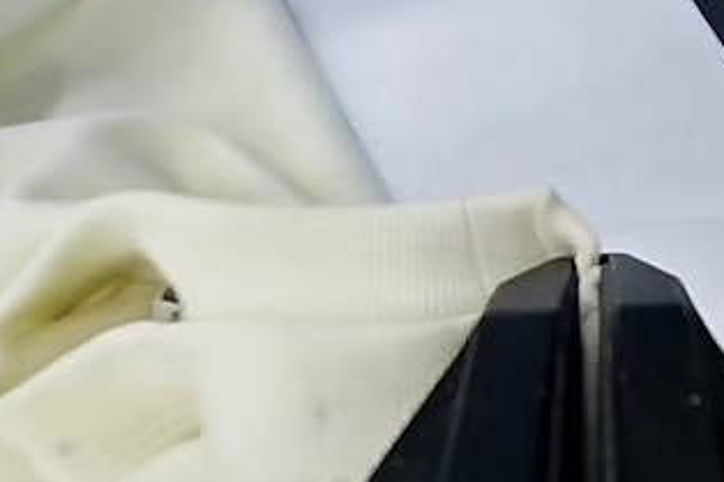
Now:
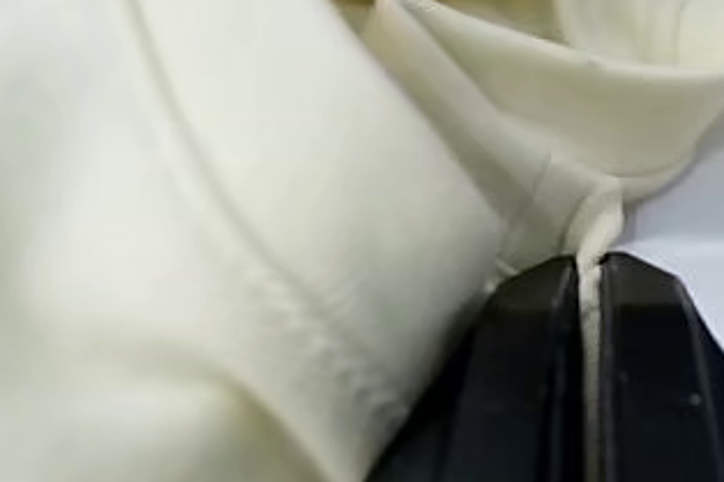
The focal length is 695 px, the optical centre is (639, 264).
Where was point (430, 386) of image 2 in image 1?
on the gripper
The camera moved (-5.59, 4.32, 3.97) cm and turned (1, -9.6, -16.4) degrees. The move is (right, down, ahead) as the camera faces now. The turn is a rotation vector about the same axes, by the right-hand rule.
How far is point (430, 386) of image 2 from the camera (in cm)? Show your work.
Match in image 1: it moves with the camera, so can't triangulate
Depth by eye ~ 6.5 cm
